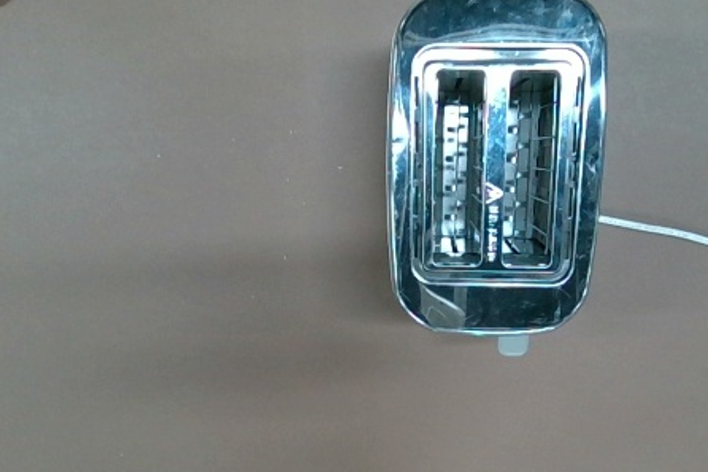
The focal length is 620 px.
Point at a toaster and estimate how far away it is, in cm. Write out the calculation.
Location: (497, 158)
Edges: (388, 157), (603, 163)
Size in pixels = √((603 − 388)² + (163 − 157)²) = 215 px
Physical size ≈ 15.3 cm
Depth = focal length × physical size / size in pixels = 620 × 15.3 / 215 = 44.1 cm
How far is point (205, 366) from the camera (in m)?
0.677
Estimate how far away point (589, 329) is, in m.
0.649
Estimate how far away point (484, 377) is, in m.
0.666
